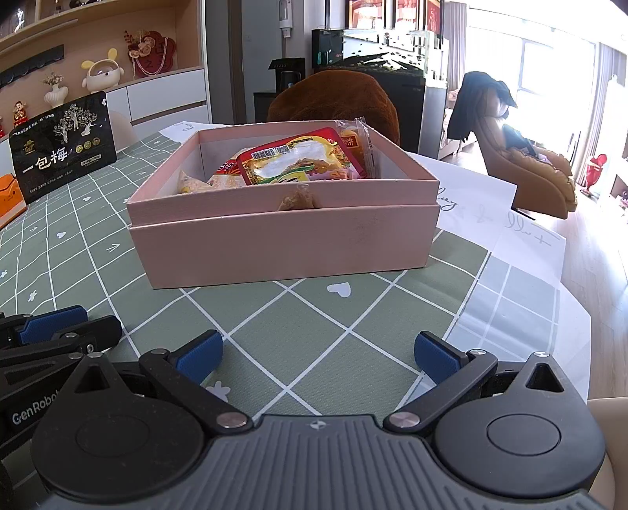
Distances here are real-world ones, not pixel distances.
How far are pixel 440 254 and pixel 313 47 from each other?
7.677 ft

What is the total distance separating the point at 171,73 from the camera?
104.2 centimetres

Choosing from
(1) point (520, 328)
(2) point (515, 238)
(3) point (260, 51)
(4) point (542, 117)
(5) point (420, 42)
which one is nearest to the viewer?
(1) point (520, 328)

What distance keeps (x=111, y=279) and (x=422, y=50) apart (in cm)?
213.2

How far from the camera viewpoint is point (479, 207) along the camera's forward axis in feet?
0.907

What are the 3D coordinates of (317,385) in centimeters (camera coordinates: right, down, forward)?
(0.0, 5.9, 13.5)

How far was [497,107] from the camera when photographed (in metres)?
1.392

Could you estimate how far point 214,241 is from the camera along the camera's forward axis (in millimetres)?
167

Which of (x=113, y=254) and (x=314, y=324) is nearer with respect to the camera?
(x=314, y=324)

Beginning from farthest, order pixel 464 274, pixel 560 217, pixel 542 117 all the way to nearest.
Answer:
pixel 542 117
pixel 560 217
pixel 464 274

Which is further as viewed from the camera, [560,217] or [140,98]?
[560,217]

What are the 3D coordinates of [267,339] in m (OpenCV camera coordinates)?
(-0.028, 0.041, 0.156)

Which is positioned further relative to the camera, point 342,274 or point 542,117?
point 542,117

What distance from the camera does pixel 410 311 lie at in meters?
0.172

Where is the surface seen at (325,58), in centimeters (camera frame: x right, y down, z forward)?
(5.4, -159.2, 184.5)

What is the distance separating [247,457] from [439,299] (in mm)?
164

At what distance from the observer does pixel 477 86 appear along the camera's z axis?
133.2 centimetres

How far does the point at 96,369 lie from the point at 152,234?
11.1cm

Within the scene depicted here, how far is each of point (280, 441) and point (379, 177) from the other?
0.848 feet

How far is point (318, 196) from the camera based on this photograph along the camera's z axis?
160mm

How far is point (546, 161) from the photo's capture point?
139.7 centimetres

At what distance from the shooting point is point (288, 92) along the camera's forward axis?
38.65 inches

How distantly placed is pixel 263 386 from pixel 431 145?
2221 mm
